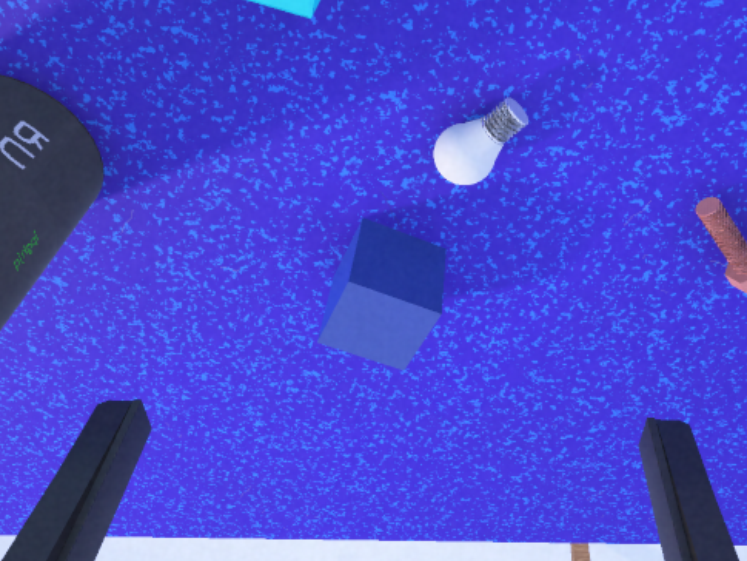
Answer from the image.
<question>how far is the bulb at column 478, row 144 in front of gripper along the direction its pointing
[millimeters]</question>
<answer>118 millimeters</answer>
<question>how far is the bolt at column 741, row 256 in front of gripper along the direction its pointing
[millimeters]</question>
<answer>124 millimeters</answer>
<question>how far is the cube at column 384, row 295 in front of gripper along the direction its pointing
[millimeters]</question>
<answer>101 millimeters</answer>
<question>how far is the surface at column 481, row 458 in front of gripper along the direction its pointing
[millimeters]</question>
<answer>143 millimeters</answer>
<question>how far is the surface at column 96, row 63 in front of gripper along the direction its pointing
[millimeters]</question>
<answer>138 millimeters</answer>
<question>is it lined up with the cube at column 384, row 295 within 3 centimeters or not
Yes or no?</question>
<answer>no</answer>
